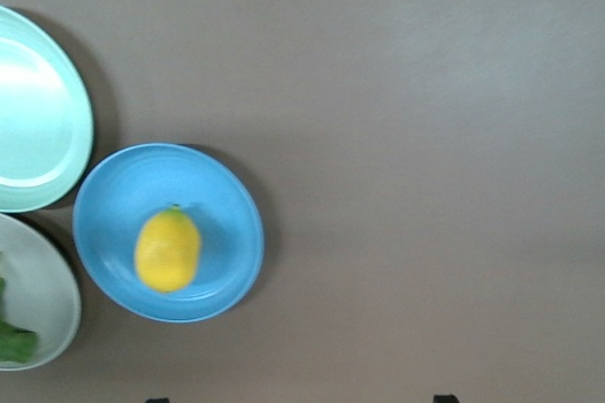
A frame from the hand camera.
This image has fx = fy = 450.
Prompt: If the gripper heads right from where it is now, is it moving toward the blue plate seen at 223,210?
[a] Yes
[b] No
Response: b

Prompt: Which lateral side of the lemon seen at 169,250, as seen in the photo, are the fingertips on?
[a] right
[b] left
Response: a

